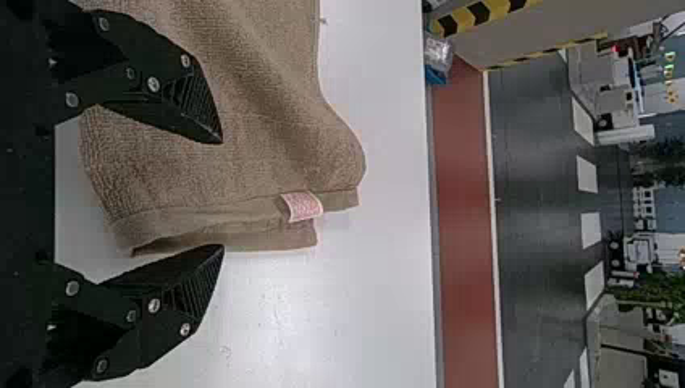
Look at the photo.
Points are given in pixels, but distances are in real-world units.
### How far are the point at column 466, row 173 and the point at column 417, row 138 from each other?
2.18 metres

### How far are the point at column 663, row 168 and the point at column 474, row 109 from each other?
12.60 metres

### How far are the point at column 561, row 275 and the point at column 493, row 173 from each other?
2.33 metres

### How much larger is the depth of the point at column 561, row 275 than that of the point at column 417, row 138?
3.87 metres

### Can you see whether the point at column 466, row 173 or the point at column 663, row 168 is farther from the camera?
the point at column 663, row 168

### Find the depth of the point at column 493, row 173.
2.87 metres

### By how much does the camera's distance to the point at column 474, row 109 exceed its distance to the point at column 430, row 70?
0.62 metres

